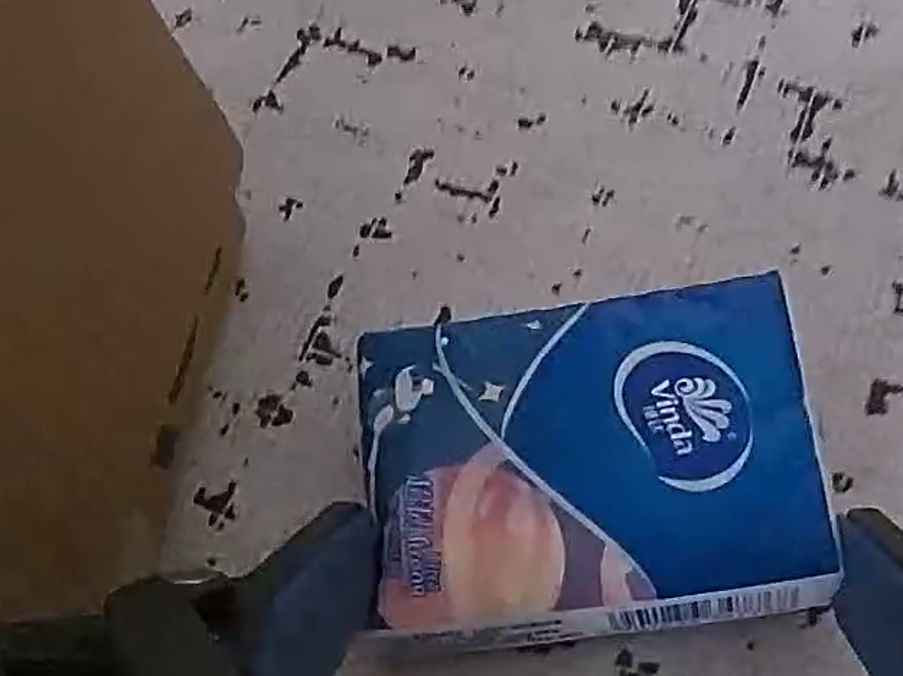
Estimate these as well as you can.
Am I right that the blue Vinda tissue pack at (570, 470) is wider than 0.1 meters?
no

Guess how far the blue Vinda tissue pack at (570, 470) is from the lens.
13.4 centimeters

